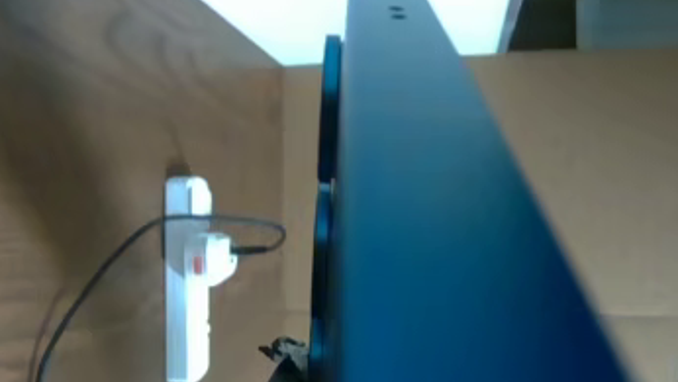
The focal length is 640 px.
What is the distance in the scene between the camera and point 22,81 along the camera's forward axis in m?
0.43

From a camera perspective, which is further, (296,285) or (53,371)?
(296,285)

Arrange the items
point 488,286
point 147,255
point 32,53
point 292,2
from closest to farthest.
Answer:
1. point 488,286
2. point 32,53
3. point 147,255
4. point 292,2

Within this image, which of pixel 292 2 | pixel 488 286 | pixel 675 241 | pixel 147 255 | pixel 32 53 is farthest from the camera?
pixel 675 241

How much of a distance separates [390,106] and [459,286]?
0.153ft

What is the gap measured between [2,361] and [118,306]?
5.66 inches

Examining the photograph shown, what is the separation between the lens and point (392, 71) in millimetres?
123

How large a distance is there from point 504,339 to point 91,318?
1.639 feet

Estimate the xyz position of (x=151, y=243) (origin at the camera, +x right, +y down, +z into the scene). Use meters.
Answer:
(-0.177, 0.050, 0.610)

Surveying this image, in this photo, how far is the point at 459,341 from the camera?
0.208ft

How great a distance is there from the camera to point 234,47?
845 millimetres

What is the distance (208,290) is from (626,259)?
0.61 metres

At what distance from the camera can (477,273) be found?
0.07m

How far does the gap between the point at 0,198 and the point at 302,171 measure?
25.82 inches

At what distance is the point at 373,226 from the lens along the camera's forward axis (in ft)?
0.26

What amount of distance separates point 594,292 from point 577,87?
30.4cm

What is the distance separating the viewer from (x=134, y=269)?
58.0cm

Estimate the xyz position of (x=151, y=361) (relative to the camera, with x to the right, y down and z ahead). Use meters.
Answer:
(-0.176, 0.160, 0.608)

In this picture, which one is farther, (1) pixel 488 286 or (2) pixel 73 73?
(2) pixel 73 73

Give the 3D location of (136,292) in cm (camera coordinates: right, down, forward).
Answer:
(-18.2, 9.1, 58.0)

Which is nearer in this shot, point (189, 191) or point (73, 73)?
point (73, 73)

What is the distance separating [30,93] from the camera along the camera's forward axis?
17.19 inches

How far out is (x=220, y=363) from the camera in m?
0.77
